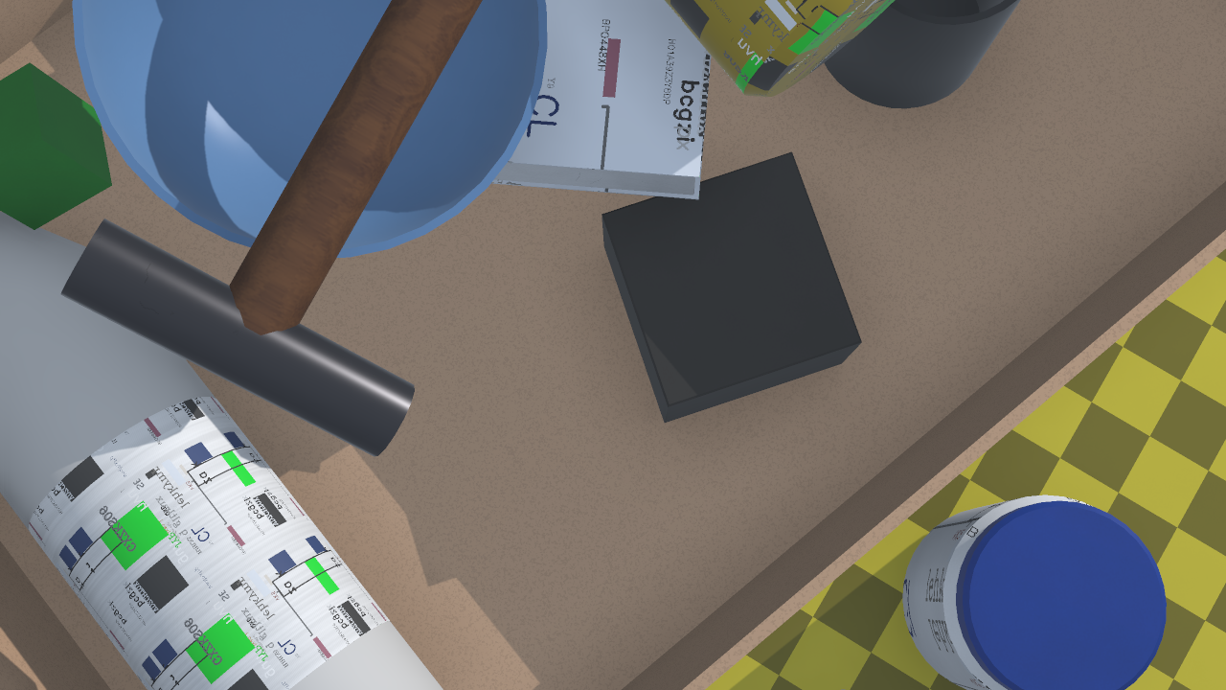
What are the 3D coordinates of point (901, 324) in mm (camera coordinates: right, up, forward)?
(126, 9, 644)

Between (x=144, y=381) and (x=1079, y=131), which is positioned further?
(x=1079, y=131)

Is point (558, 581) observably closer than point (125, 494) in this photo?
No

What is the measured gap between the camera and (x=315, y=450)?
25.10 inches

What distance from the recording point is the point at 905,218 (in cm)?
65.1

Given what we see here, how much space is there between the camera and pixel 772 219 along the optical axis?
0.59 m

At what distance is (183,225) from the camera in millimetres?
654

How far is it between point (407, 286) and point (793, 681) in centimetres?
23.8

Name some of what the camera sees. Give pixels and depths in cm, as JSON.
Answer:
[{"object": "cube", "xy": [47, 149], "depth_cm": 55.8}, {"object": "hammer", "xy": [292, 250], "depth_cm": 46.0}]

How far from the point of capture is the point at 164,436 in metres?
0.56

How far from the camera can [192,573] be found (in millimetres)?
543

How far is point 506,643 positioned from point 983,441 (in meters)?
0.27

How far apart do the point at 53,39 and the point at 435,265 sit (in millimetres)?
205

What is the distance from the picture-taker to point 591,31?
1.878ft

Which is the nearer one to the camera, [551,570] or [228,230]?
[228,230]

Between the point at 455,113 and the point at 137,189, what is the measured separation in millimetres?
184

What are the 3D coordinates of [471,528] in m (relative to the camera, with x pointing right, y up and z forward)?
(-0.061, -0.079, 0.632)

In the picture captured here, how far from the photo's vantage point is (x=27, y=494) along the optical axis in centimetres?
55.8
